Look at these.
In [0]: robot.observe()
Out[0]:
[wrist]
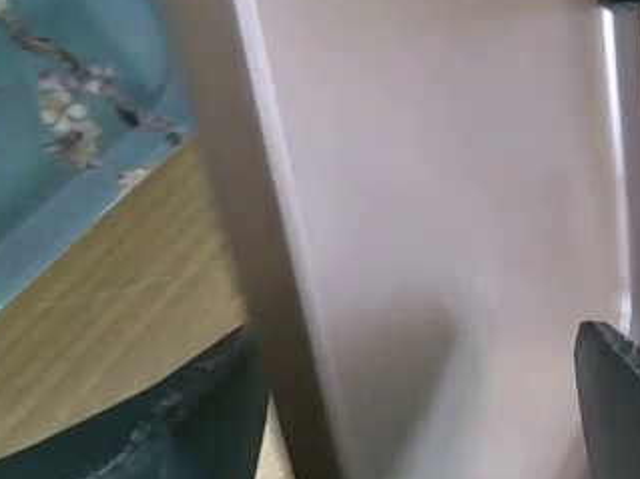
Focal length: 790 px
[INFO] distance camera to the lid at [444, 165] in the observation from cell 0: 14.4 centimeters.
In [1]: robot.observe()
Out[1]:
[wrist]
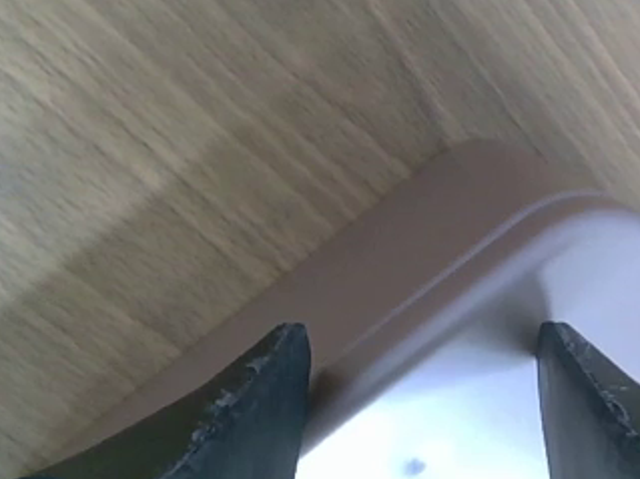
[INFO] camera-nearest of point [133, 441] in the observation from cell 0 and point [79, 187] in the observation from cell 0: Point [133, 441] in the observation from cell 0.
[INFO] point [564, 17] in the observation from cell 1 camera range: 19.8 centimeters.
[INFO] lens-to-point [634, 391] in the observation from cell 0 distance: 10.4 centimeters.
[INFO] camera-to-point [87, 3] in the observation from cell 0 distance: 28.5 centimeters.
